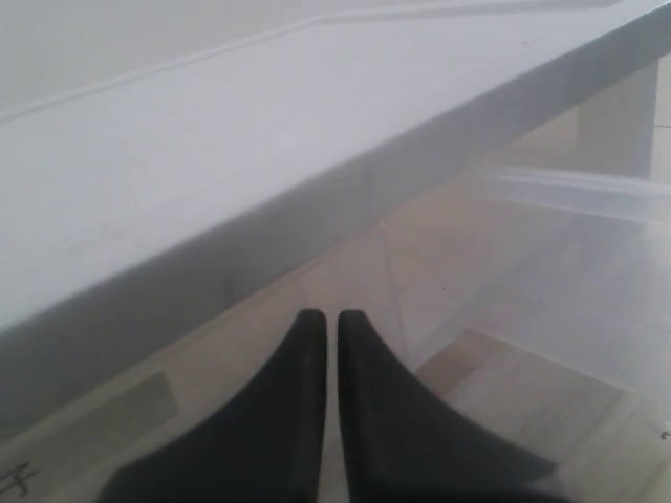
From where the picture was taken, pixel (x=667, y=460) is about 26.2 cm away.
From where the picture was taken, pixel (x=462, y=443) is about 6.1 cm away.
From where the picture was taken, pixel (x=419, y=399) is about 7.5 cm away.
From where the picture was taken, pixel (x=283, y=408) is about 7.4 cm away.
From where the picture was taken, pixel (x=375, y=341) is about 9.6 cm away.
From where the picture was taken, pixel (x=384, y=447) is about 6.1 cm away.
